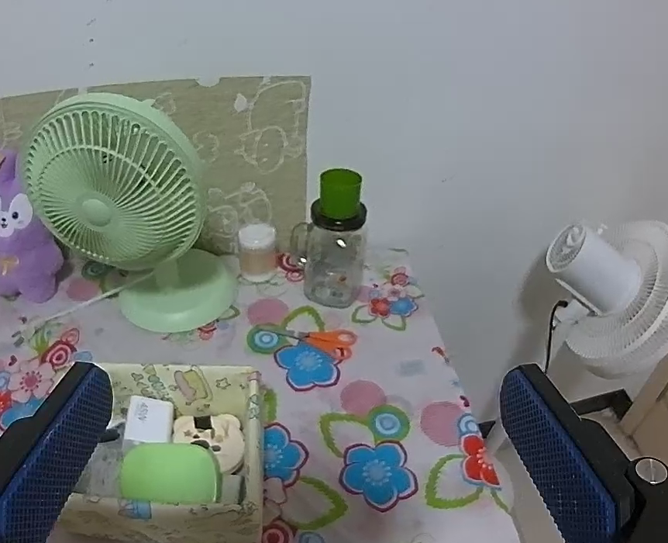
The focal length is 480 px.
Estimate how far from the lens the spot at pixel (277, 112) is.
25.1 inches

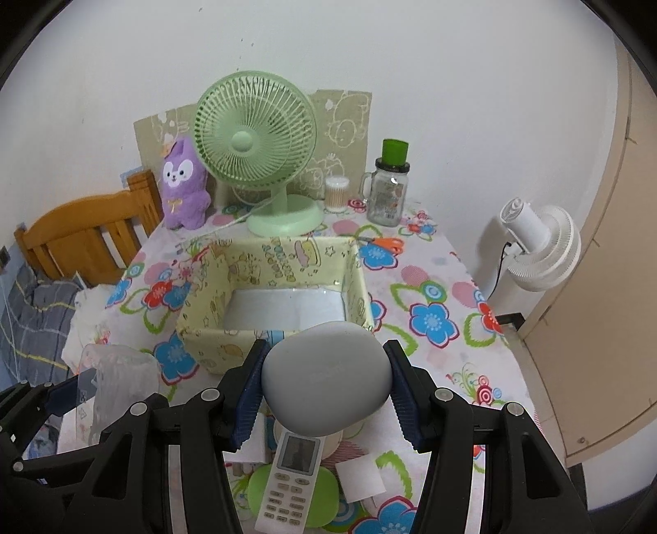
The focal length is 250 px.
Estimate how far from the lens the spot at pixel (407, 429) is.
2.9 inches

